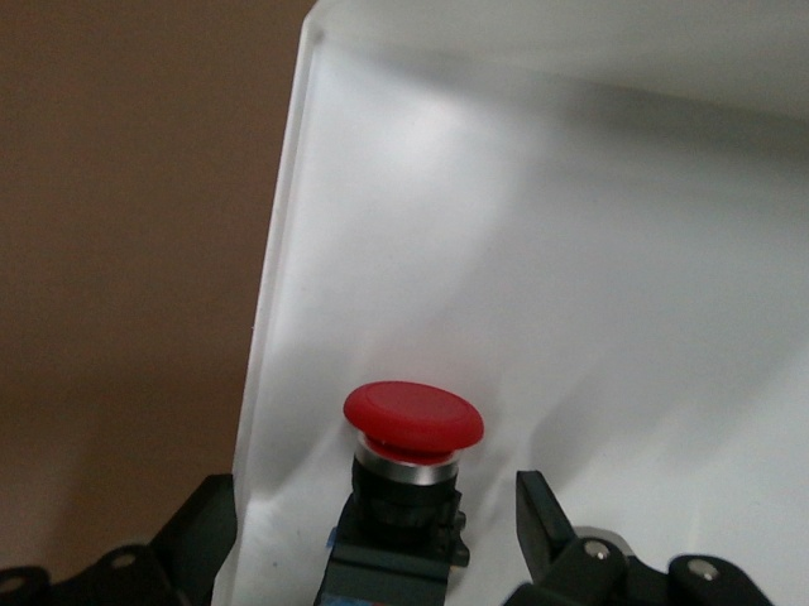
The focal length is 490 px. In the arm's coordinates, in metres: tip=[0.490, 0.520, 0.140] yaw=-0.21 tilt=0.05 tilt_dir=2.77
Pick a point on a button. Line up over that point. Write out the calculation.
Button: at (407, 474)
Where the gripper would land: (389, 420)
Error right in the image ≈ 0.008 m
Error up in the image ≈ -0.025 m
Image right, in the arm's axes = (cos(yaw), sin(yaw)) = (cos(-0.21), sin(-0.21)) = (0.978, -0.208)
Image up, in the arm's axes = (-sin(yaw), cos(yaw)) = (0.208, 0.978)
Move = error right × image right + error up × image up = 0.008 × (0.978, -0.208) + (-0.025) × (0.208, 0.978) = (0.003, -0.026) m
New position = tip + move = (0.490, 0.520) + (0.003, -0.026) = (0.493, 0.494) m
Length of the move = √(0.003² + (-0.026)²) = 0.026 m
Lined up before moving (within 0.02 m)? 0.026 ≥ 0.02, so no
